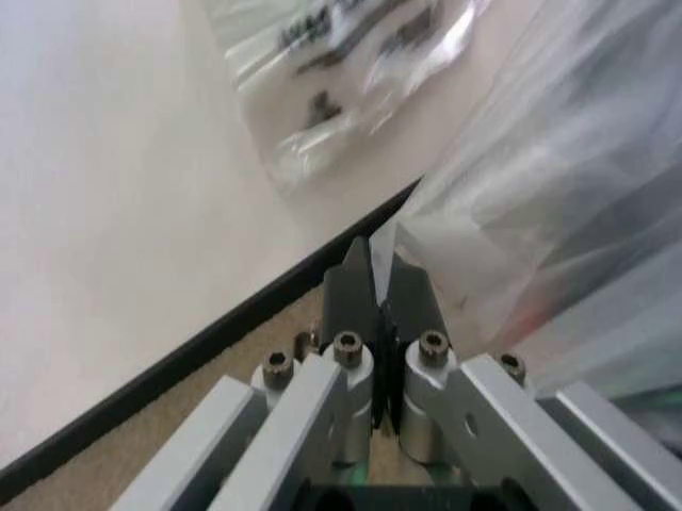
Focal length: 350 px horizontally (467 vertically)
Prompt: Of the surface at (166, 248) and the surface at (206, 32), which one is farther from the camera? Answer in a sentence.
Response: Of the surface at (206, 32) and the surface at (166, 248), the one with the larger depth is the surface at (166, 248).

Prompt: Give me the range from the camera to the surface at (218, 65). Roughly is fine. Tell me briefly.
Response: The camera depth at the surface at (218, 65) is 37 cm.

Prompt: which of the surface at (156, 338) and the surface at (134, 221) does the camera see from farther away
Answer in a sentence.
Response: As for the surface at (156, 338) and the surface at (134, 221), the farther away is the surface at (156, 338).

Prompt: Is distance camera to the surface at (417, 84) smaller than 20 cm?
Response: no

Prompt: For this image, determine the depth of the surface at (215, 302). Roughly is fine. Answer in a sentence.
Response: The range from the camera to the surface at (215, 302) is 52 cm.

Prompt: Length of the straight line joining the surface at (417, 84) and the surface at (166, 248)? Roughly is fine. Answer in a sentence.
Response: distance from the surface at (417, 84) to the surface at (166, 248) is roughly 36 cm

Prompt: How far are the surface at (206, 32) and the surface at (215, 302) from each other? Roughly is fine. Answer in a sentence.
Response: From the surface at (206, 32) to the surface at (215, 302) it is 29 cm.

